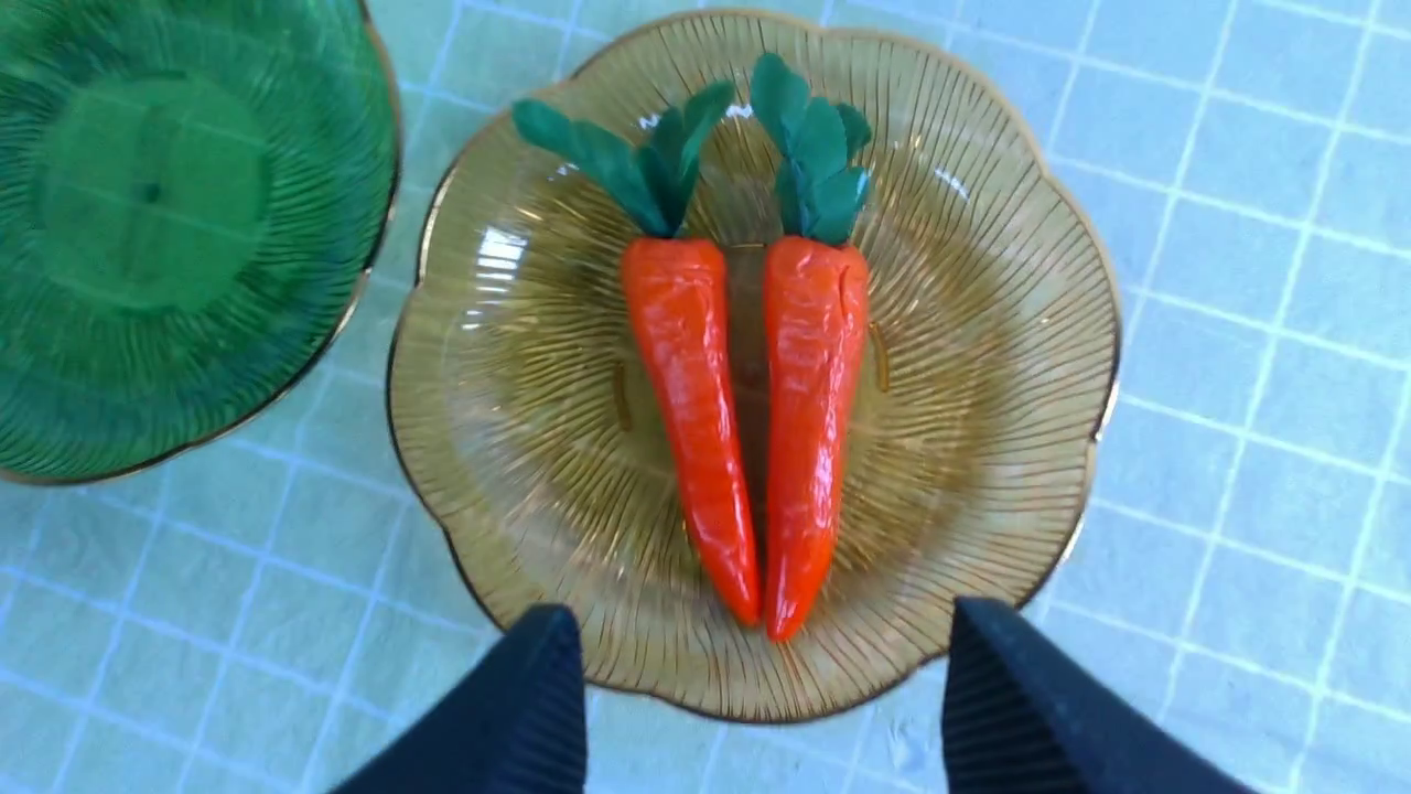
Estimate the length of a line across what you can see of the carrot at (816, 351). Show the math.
Physical size ~ 16.7 cm
Endpoints: (810, 96), (823, 585)
Apparent size = sqrt((823 - 810)**2 + (585 - 96)**2) = 489 px
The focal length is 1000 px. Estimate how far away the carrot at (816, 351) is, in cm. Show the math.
Distance from the camera = focal length * physical size / apparent size = 1000 * 16.7 / 489 = 34.2 cm
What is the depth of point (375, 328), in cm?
38.8
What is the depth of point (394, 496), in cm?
38.3
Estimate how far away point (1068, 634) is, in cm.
35.9
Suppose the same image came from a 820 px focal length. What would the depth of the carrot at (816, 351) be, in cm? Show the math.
Distance from the camera = focal length * physical size / apparent size = 820 * 16.7 / 489 = 28.0 cm
